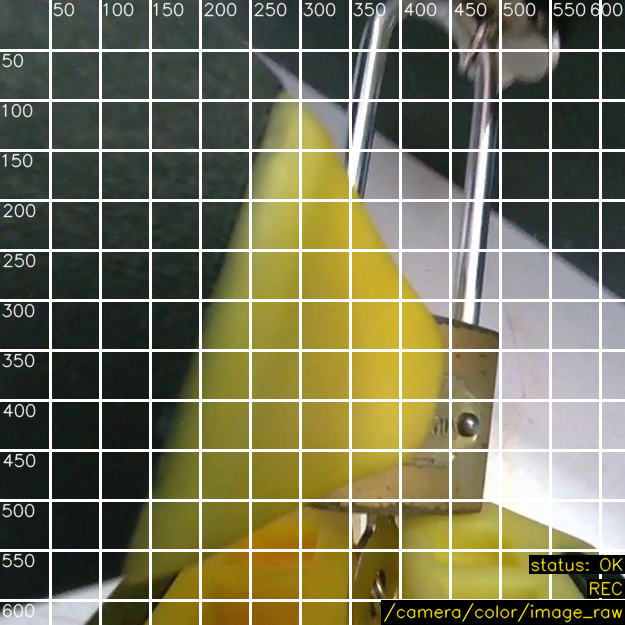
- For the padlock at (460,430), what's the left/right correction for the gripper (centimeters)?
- About 1.1 centimeters right.
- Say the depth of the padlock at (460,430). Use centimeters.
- Roughly 6.8 centimeters from the viewpoint.
